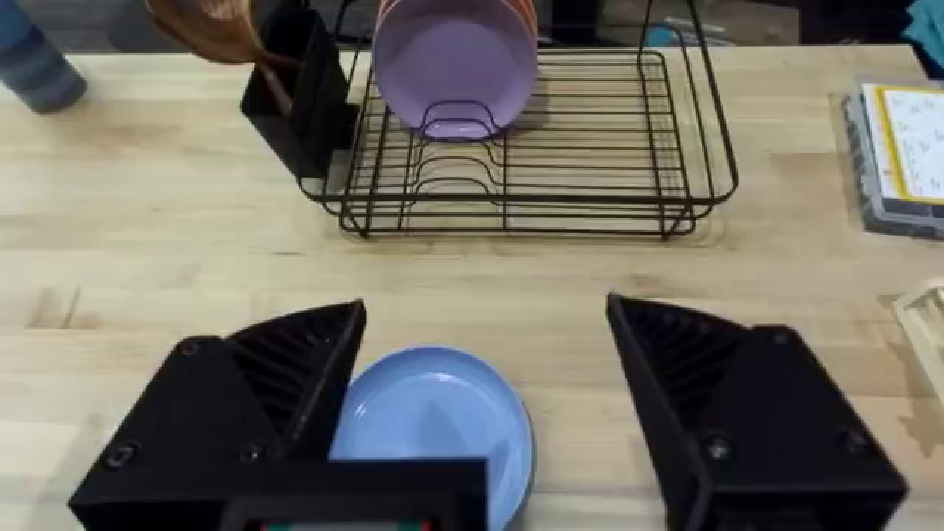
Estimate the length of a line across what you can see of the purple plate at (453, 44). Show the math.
True size ≈ 17.5 cm
Edge pixels: (375, 69), (537, 69)
Apparent size = 537 - 375 = 162 px
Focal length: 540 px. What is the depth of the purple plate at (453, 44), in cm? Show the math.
Depth = focal length × true size / apparent size = 540 × 17.5 / 162 = 58.3 cm
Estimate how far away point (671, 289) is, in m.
0.535
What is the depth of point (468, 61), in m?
0.583
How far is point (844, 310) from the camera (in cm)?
51.6
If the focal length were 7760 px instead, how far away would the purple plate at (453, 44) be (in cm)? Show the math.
Depth = focal length × true size / apparent size = 7760 × 17.5 / 162 = 838.3 cm
